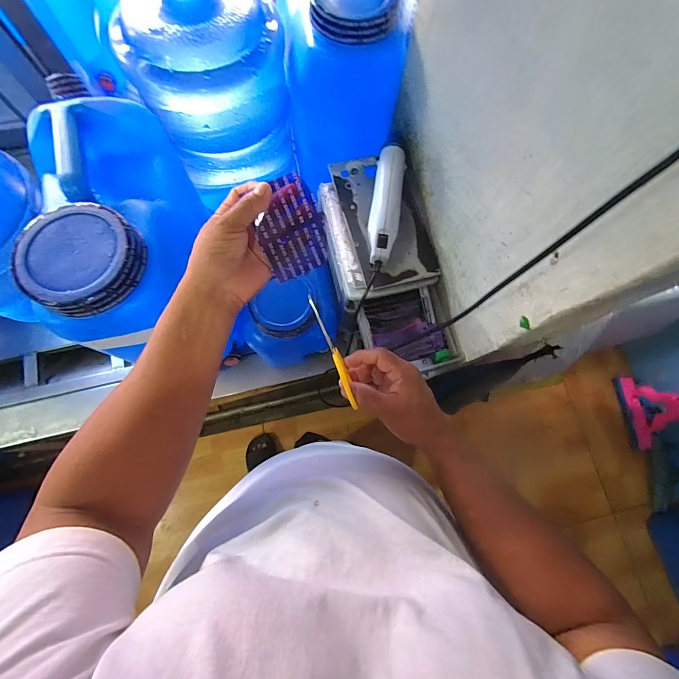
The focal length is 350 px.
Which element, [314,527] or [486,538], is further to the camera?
[486,538]

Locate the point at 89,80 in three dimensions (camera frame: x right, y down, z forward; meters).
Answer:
(-0.612, -0.636, 0.857)

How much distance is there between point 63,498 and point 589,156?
1.553 ft

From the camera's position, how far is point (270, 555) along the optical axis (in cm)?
27.1

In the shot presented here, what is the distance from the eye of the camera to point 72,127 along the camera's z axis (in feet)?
1.357

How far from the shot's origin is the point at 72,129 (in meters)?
0.411

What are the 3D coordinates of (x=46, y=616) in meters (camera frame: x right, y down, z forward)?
(-0.157, 0.149, 0.188)

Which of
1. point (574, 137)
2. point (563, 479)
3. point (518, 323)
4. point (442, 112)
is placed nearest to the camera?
point (574, 137)

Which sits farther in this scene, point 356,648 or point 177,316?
point 177,316

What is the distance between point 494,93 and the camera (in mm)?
348

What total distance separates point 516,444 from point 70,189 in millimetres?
1618

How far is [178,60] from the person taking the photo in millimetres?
489

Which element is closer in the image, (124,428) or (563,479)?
(124,428)

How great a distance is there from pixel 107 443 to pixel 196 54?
0.527 m

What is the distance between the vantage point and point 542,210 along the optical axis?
12.53 inches

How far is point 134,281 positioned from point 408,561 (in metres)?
0.370

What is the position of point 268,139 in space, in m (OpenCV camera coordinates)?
(-0.129, -0.363, 0.636)

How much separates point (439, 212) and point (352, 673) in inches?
20.25

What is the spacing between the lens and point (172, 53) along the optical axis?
486 millimetres

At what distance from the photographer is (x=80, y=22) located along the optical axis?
788mm

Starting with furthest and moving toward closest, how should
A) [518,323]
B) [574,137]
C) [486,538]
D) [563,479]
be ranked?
[563,479] > [518,323] > [486,538] > [574,137]

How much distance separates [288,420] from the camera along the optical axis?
1.375 m

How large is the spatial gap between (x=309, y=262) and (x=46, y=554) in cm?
31.3
